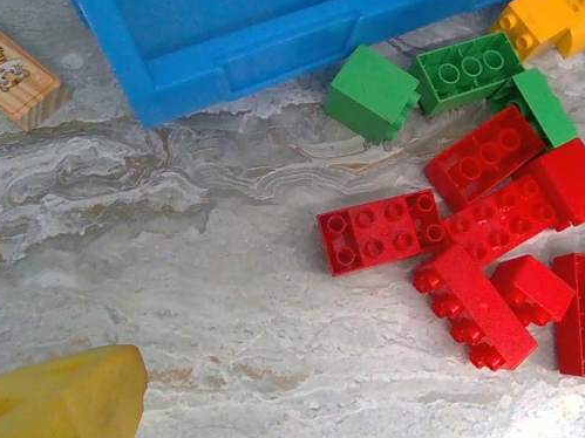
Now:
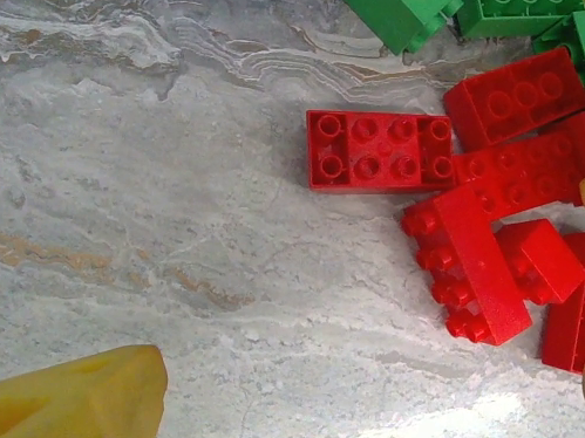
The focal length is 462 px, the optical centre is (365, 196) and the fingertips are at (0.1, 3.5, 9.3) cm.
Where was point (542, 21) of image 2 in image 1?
[489, 88]
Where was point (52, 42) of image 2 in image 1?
[112, 210]
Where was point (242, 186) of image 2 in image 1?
[279, 285]
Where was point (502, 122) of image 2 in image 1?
[475, 181]
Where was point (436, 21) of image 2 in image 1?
[402, 117]
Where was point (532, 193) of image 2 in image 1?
[514, 234]
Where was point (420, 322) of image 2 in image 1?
[448, 362]
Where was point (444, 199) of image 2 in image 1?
[441, 259]
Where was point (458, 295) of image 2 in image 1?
[471, 335]
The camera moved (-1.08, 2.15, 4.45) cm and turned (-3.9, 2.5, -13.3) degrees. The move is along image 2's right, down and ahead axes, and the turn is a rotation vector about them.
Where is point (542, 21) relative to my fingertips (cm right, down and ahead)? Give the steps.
Same point in image 1: (489, 88)
Lens distortion: small
With the camera's turn undone = (489, 88) rotated by (3.9, -2.5, 13.3) degrees = (495, 86)
Disparity in y = 86 - 21 = 65 px
Pixels from centre = 86 - 196 = -110 px
Depth = (focal length * move down - pixels from centre * move ahead) / disparity = (462 * 2.15 - (-110) * 4.45) / 65 = (993.3 - (-489.5)) / 65 = 1482.8 / 65 = 22.8 cm
Right of the camera = (x - centre x) * depth / focal length = (542 - 365) * 22.8 / 462 = 8.7 cm
Down from the camera = (y - centre y) * depth / focal length = (21 - 196) * 22.8 / 462 = -8.6 cm
Offset = (right, down, depth) - fingertips = (8.7, -8.6, 22.8) - (0.1, 3.5, 9.3) = (8.6, -12.1, 13.5) cm
Would the fingertips close on that exact spot? no
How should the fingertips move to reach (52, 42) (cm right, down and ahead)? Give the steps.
Same point in image 1: (112, 210)
Lens distortion: small
With the camera's turn undone = (112, 210) rotated by (3.9, -2.5, 13.3) degrees = (91, 116)
Disparity in y = 116 - 42 = 74 px
Pixels from centre = 116 - 196 = -80 px
Depth = (focal length * move down - pixels from centre * move ahead) / disparity = (462 * 2.15 - (-80) * 4.45) / 74 = (993.3 - (-356)) / 74 = 1349.3 / 74 = 18.2 cm
Right of the camera ~ -12.5 cm
Down from the camera ~ -6.2 cm
Offset = (right, down, depth) - fingertips = (-12.5, -6.2, 18.2) - (0.1, 3.5, 9.3) = (-12.6, -9.7, 8.9) cm
Would the fingertips close on that exact spot? no
